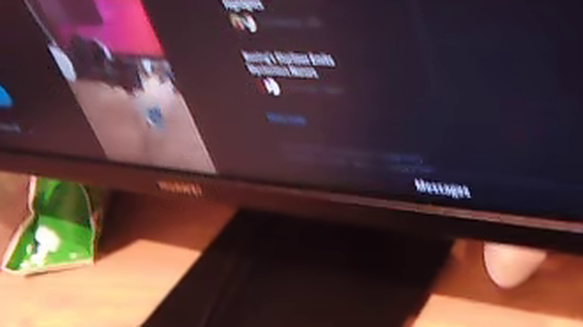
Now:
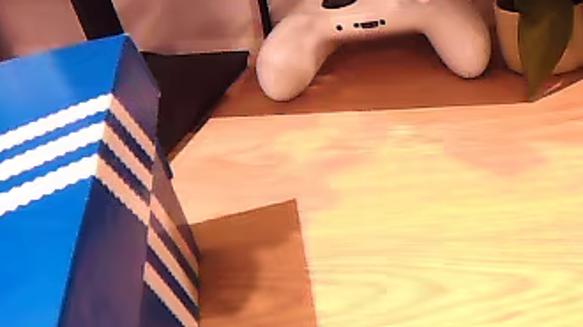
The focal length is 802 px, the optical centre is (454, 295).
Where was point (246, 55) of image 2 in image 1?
hidden
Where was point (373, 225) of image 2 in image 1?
out of view
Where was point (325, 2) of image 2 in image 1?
hidden
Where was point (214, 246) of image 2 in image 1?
out of view
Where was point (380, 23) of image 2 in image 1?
out of view
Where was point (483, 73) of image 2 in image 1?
out of view
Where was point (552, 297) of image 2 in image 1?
out of view
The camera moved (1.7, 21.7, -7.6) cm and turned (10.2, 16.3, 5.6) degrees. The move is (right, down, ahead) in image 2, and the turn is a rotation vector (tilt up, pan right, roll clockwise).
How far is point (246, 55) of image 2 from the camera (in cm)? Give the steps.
Same point in image 1: hidden, so can't triangulate
Estimated depth ≈ 60.5 cm
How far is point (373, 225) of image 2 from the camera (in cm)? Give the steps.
Same point in image 1: out of view, so can't triangulate
Estimated depth ≈ 41.3 cm
